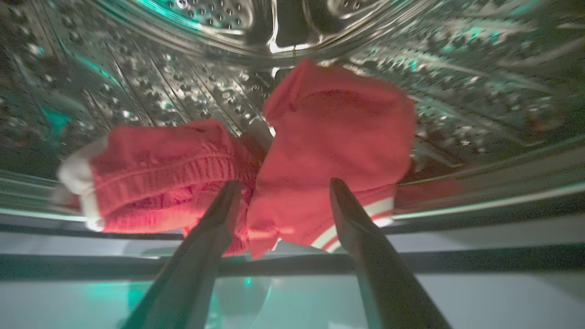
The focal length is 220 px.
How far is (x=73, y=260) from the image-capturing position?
135 mm

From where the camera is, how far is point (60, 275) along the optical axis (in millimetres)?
129

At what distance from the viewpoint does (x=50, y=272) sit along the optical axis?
12.5 centimetres
